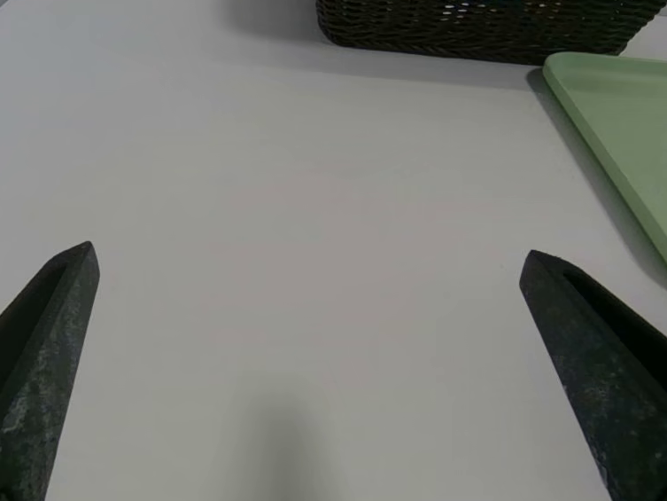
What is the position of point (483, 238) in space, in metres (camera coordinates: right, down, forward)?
(0.073, -0.006, 0.296)

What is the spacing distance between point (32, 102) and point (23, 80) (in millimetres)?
33

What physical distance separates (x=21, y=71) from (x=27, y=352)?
1.175 ft

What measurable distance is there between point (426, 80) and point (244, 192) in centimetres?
19.7

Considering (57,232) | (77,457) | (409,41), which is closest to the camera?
(77,457)

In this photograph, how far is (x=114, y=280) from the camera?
237 millimetres

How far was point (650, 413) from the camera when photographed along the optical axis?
87 millimetres

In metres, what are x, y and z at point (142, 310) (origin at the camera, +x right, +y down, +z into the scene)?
(-0.079, 0.025, 0.226)

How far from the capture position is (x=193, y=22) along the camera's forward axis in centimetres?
46.2

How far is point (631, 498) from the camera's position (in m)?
0.091

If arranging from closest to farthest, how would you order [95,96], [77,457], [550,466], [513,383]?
[77,457] → [550,466] → [513,383] → [95,96]

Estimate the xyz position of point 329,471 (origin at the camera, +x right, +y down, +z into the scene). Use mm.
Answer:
(-1, 73, 186)

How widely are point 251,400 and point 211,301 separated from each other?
0.170 feet

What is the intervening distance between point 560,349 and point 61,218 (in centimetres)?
23.1

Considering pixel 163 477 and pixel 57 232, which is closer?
pixel 163 477

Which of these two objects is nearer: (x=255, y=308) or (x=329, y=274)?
(x=255, y=308)

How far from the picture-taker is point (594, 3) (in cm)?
43.0

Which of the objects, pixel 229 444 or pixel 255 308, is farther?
pixel 255 308

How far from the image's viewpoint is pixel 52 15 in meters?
0.443

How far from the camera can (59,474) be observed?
16.9 cm

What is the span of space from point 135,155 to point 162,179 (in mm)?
28

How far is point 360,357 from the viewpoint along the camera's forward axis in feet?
0.738

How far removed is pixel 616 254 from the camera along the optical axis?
301mm
